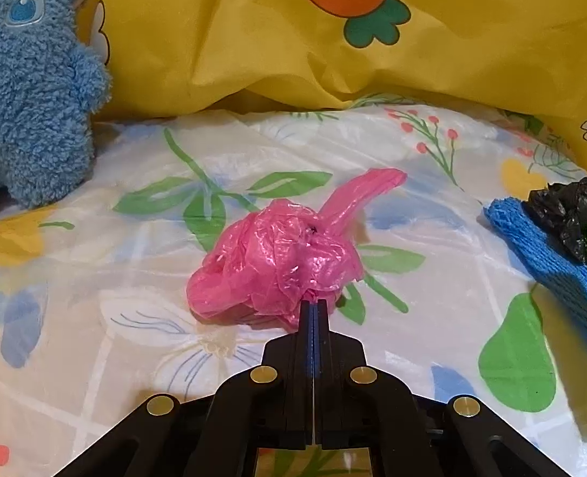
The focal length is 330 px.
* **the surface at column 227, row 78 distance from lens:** 214 millimeters
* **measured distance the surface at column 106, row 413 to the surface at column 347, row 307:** 128 millimeters
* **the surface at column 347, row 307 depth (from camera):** 165 millimeters
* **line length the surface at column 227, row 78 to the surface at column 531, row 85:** 292 millimeters
